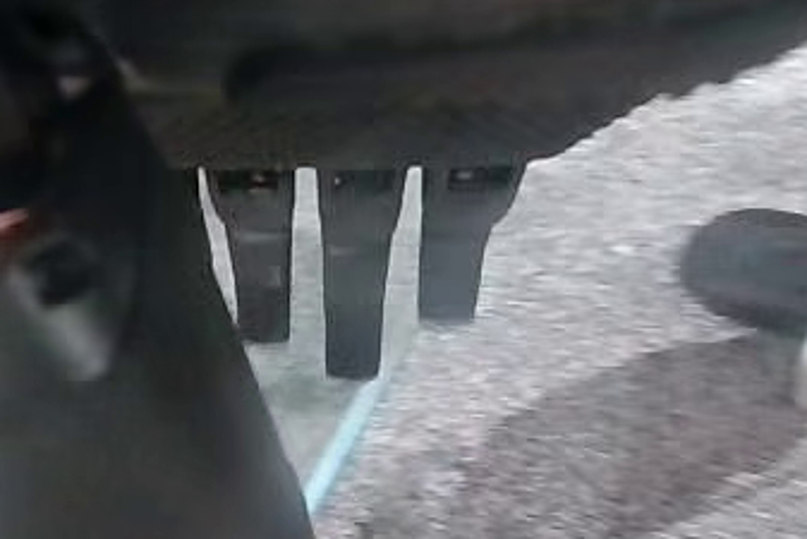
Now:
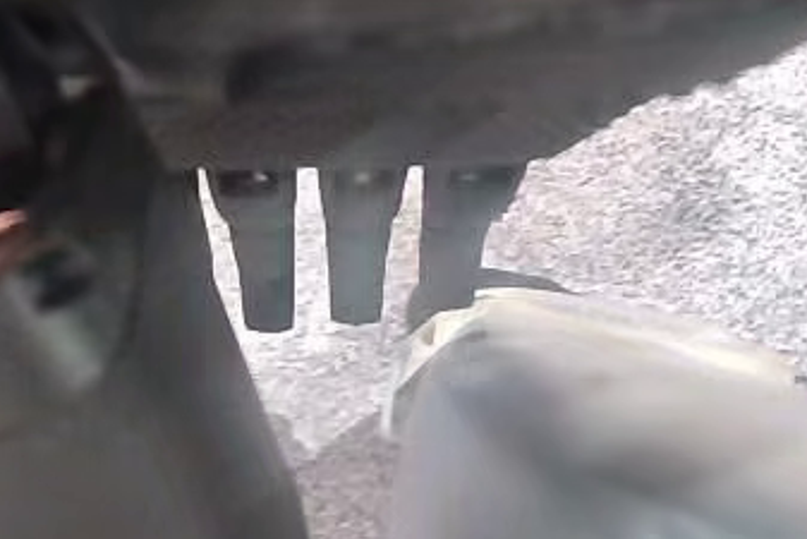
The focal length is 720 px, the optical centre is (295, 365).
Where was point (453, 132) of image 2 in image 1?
on the gripper
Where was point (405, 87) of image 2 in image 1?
on the gripper
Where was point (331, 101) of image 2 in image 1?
on the gripper
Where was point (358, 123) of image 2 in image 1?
on the gripper
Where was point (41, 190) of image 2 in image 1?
on the gripper
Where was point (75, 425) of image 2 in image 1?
on the gripper
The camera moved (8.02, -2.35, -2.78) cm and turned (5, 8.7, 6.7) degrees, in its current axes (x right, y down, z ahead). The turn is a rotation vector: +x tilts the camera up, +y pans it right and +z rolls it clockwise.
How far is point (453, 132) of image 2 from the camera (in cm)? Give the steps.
In image 1: it moves with the camera, so can't triangulate
Depth ≈ 7.2 cm
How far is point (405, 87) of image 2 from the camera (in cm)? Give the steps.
In image 1: it moves with the camera, so can't triangulate
Depth ≈ 6.2 cm
